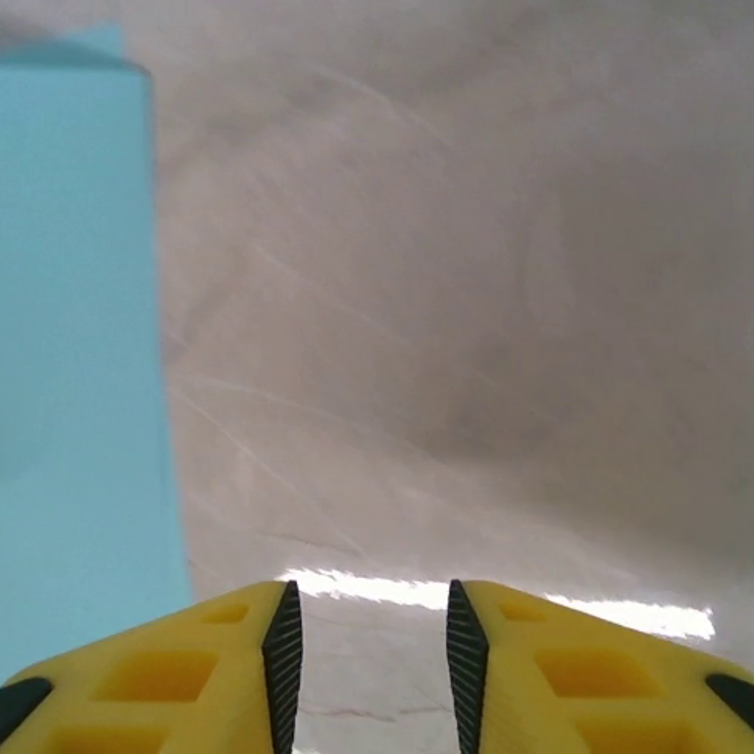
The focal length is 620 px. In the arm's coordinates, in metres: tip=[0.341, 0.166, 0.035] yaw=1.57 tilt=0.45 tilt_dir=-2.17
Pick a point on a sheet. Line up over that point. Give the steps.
Sheet: pixel (10, 314)
Spot straight below the gripper: (424, 536)
Error right in the image ≈ -0.104 m
Error up in the image ≈ 0.040 m
Image right, in the arm's axes = (cos(yaw), sin(yaw)) = (cos(1.57), sin(1.57)) = (0.001, 1.000)
Image up, in the arm's axes = (-sin(yaw), cos(yaw)) = (-1.000, 0.001)
Move = error right × image right + error up × image up = -0.104 × (0.001, 1.000) + 0.040 × (-1.000, 0.001) = (-0.040, -0.104) m
New position = tip + move = (0.341, 0.166) + (-0.040, -0.104) = (0.301, 0.062) m
Length of the move = √((-0.040)² + (-0.104)²) = 0.111 m
Lined up already (within 0.02 m)? 0.111 ≥ 0.02, so no
